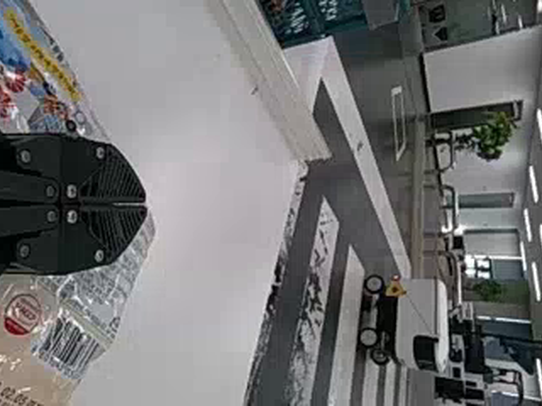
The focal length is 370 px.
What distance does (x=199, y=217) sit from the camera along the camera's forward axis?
0.326 m

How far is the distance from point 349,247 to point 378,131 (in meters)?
1.919

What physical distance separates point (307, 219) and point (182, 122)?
2.184 metres

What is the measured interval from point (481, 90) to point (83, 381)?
1000.4cm

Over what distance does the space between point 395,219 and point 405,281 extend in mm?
1887

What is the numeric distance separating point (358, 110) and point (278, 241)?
359.6 centimetres

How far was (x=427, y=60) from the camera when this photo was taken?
8521 mm

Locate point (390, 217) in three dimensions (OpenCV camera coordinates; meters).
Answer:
(1.576, 0.191, 4.921)

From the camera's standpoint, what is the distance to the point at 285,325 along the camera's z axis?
2096 millimetres

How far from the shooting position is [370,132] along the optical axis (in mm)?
4187

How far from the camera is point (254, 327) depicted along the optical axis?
398mm

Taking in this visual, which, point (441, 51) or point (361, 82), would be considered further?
point (441, 51)

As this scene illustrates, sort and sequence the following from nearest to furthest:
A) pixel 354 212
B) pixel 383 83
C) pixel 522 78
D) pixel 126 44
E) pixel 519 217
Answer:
1. pixel 126 44
2. pixel 354 212
3. pixel 383 83
4. pixel 522 78
5. pixel 519 217

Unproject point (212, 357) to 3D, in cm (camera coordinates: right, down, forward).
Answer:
(-5.3, 14.0, 33.0)

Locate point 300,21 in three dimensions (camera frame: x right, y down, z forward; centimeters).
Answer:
(3.4, -21.0, 42.2)

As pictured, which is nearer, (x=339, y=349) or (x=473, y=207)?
(x=339, y=349)

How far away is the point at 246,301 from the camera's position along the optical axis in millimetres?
385

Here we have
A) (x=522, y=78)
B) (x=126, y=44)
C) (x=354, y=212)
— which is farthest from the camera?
(x=522, y=78)

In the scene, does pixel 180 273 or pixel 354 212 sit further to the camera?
pixel 354 212

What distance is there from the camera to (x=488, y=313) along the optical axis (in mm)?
12082

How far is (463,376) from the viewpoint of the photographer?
7685mm

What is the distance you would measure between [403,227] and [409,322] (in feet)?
9.367

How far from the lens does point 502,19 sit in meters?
7.772
